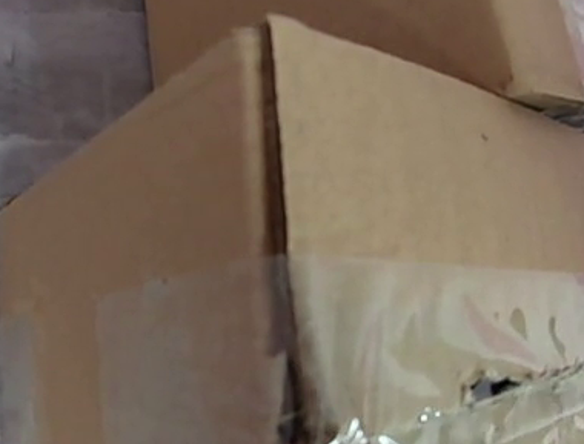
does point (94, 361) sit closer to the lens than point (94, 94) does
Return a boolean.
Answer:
true
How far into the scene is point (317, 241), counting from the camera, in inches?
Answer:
3.8
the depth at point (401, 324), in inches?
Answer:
4.1
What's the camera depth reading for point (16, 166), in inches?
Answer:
8.9
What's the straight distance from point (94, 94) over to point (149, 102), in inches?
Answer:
5.5
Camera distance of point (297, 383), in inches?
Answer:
3.6
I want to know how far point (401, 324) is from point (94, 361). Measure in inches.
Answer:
2.8
